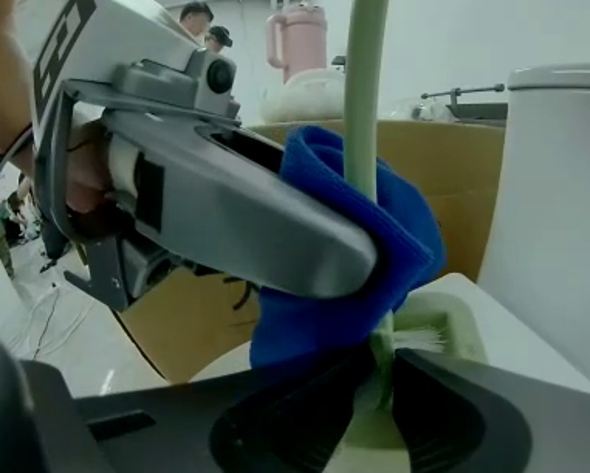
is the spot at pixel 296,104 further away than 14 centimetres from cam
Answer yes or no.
Yes
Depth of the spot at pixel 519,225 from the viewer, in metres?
0.197
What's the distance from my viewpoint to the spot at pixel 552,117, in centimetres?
12.6
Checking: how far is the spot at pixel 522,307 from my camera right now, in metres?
0.200
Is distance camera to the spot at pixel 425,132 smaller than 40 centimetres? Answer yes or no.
Yes
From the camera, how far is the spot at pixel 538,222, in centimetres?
16.9
